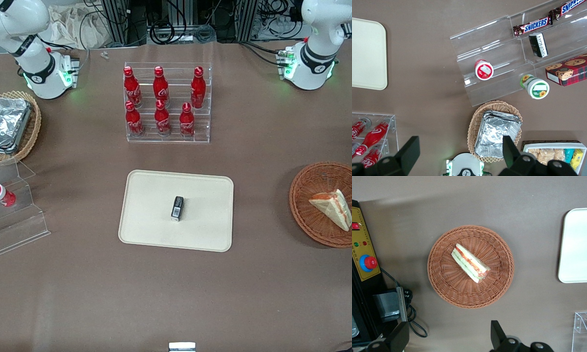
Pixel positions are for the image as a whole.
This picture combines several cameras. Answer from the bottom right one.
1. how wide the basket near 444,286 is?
28.8 centimeters.
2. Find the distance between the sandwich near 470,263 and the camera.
42.6 centimeters.
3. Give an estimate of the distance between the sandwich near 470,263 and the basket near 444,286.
16.0 centimeters.
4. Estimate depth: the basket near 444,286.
52.4 centimeters.
